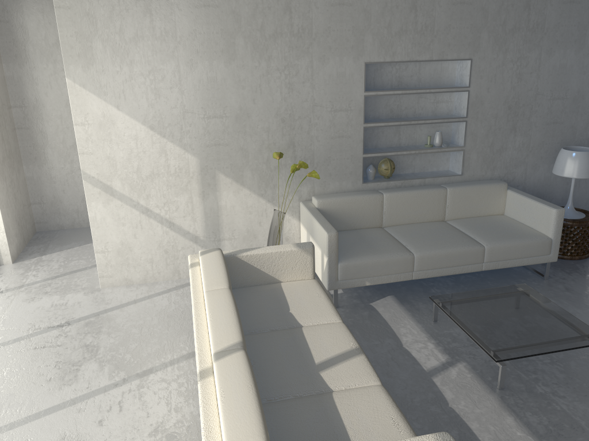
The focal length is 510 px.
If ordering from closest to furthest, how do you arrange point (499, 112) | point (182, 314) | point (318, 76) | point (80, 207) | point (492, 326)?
point (492, 326) → point (182, 314) → point (318, 76) → point (499, 112) → point (80, 207)

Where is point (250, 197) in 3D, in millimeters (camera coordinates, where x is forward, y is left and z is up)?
(4145, 358, 185)

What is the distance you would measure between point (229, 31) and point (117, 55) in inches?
32.0

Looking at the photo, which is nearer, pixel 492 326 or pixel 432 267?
pixel 492 326

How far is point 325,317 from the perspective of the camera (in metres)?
2.83

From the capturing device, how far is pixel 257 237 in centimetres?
427

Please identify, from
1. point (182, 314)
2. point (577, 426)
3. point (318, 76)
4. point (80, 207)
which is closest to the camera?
point (577, 426)

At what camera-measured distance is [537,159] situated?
463 centimetres

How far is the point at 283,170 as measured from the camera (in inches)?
163

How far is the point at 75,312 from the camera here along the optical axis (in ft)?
12.2

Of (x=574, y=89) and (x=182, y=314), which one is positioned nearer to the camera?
(x=182, y=314)

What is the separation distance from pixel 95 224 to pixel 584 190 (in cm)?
441

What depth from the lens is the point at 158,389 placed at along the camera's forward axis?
2.86m

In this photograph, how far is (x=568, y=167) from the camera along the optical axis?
424 cm

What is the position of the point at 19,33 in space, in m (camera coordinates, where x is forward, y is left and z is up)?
(4.84, 2.61, 1.78)

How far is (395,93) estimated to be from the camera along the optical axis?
4143 millimetres

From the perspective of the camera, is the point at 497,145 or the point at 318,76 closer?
the point at 318,76

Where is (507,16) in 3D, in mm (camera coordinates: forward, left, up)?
(4149, -1729, 1663)

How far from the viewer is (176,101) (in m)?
3.79

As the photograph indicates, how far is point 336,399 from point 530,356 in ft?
4.11

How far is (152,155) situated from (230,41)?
103cm

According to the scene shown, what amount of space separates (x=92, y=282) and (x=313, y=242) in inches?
73.8

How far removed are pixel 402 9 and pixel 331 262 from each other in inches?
80.6
